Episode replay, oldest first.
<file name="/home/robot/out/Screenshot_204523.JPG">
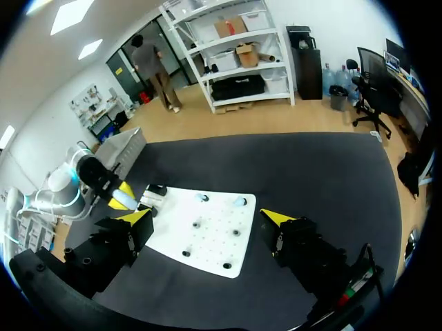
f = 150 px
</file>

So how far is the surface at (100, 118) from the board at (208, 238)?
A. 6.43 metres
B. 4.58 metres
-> B
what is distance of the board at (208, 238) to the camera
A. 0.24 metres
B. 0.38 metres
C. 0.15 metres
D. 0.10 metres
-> A
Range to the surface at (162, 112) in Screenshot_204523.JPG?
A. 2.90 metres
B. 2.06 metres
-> A
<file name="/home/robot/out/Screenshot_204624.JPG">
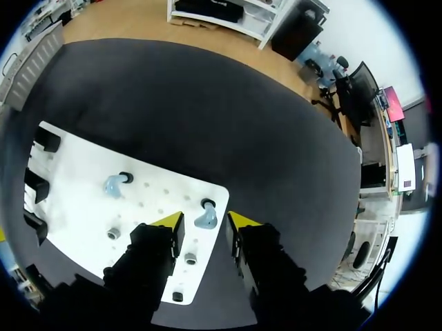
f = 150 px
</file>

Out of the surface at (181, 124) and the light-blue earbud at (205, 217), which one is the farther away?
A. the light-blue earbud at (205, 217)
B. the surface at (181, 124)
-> B
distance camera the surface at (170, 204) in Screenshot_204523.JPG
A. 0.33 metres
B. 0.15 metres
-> A
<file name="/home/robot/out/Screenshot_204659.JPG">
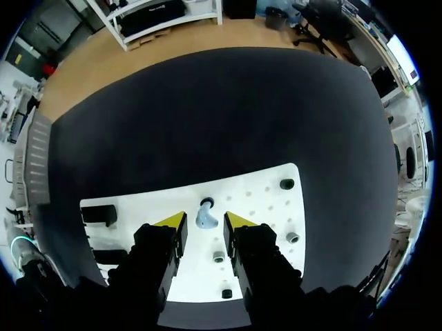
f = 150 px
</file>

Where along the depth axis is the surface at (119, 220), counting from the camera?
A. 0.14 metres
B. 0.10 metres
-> A
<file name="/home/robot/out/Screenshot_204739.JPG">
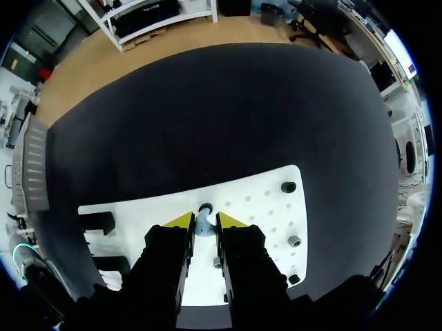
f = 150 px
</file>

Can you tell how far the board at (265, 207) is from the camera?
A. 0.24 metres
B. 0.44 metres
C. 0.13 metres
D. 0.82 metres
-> C
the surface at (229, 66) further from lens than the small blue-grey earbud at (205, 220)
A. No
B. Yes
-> B
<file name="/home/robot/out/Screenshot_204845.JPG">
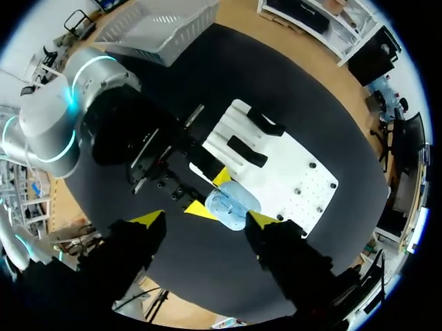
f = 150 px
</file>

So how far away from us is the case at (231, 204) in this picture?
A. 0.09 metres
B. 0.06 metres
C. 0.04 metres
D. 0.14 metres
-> D
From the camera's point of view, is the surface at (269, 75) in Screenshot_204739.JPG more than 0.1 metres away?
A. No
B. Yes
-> B
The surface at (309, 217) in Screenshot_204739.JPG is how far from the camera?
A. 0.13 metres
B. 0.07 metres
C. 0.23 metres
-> A
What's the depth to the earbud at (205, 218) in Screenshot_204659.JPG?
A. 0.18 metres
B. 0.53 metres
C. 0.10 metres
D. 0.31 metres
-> C
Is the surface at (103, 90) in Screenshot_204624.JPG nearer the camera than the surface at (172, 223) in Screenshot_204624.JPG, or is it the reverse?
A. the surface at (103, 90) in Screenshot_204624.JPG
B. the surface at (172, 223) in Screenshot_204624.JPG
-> B
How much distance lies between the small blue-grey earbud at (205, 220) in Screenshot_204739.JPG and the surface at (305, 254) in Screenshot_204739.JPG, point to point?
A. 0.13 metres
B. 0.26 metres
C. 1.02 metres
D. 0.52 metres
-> A
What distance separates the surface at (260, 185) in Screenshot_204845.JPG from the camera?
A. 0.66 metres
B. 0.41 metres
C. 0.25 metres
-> C
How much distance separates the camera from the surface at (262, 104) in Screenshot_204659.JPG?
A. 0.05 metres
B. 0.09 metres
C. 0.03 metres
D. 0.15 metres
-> D
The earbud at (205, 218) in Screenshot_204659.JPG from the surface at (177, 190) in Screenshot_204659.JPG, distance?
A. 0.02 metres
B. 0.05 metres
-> B
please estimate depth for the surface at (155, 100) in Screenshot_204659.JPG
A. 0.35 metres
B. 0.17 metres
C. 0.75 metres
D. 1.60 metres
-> B
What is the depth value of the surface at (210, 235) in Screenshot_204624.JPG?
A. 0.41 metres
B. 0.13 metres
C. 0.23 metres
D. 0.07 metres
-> B
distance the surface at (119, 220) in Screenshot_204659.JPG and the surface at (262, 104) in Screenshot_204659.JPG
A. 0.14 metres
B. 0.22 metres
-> B
